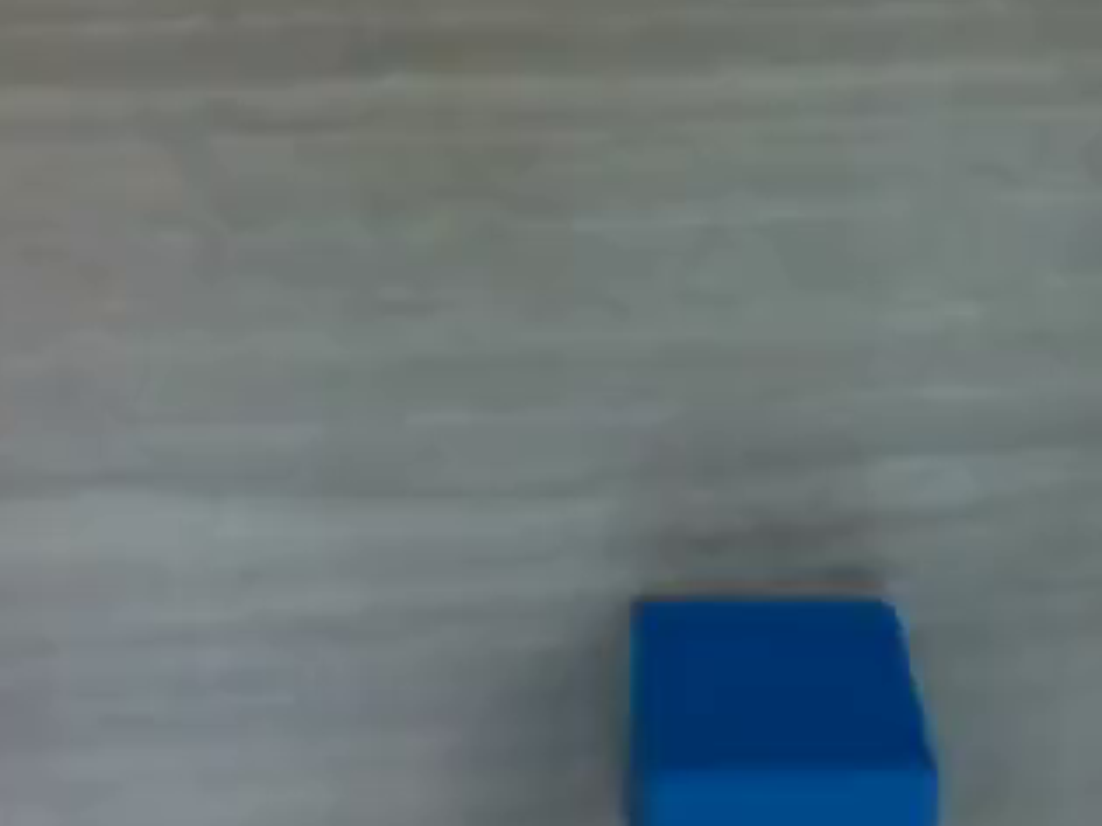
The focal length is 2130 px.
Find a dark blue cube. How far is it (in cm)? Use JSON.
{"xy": [785, 764], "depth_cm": 18.1}
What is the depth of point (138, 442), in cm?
19.0
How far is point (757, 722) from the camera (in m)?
0.186
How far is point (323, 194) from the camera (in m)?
0.182
